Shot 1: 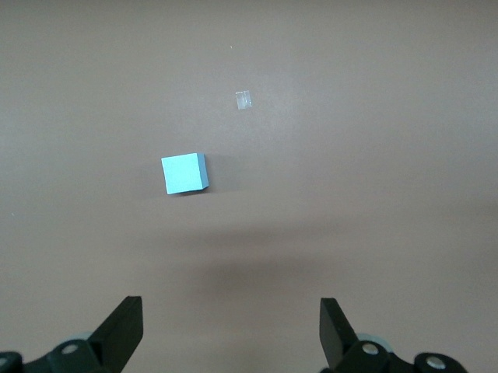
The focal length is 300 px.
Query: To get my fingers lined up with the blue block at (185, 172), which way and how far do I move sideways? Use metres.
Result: left by 0.099 meters
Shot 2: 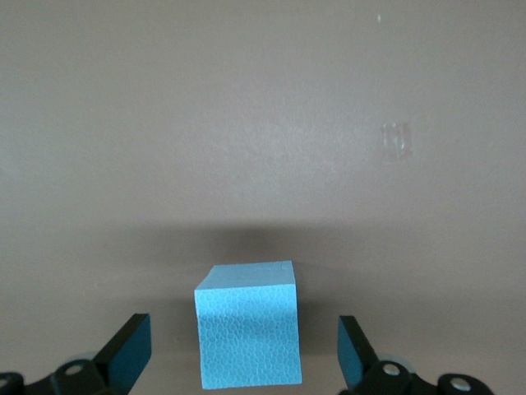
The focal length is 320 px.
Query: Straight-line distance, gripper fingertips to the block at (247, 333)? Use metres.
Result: roughly 0.029 meters
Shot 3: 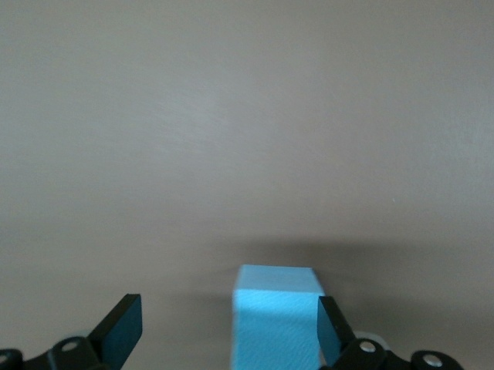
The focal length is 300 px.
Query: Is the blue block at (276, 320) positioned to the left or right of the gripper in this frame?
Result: right
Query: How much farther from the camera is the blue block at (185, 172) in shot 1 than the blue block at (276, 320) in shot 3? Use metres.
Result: 0.314 meters
